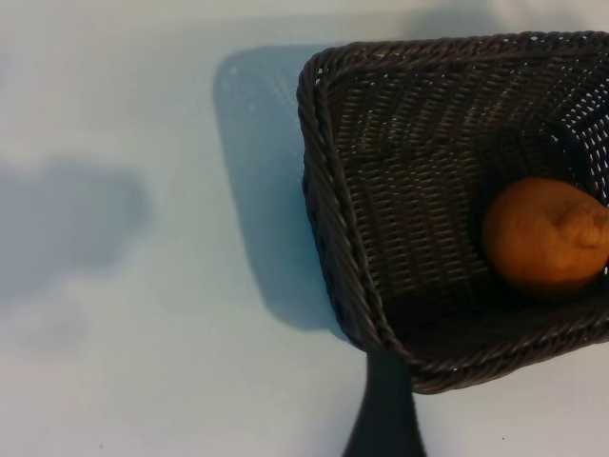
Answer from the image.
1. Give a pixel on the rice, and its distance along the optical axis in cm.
rice not found
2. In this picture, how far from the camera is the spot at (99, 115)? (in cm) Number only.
35.2
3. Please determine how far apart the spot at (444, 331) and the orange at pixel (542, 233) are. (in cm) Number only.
10.1
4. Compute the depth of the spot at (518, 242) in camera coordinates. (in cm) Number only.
36.8
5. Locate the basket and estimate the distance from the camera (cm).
(328, 190), 29.3 cm
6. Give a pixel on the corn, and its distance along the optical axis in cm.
not in view
